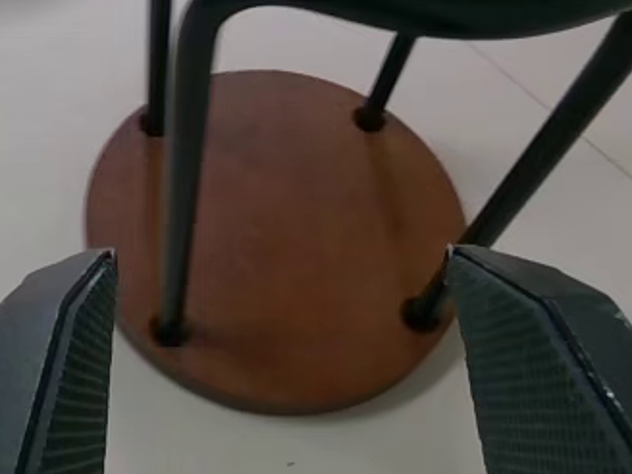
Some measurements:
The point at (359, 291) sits 208 millimetres from the camera.
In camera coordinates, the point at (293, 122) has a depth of 235 millimetres.
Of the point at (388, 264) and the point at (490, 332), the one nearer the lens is the point at (490, 332).
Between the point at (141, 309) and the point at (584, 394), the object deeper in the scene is the point at (141, 309).
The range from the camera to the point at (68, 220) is 205 millimetres.
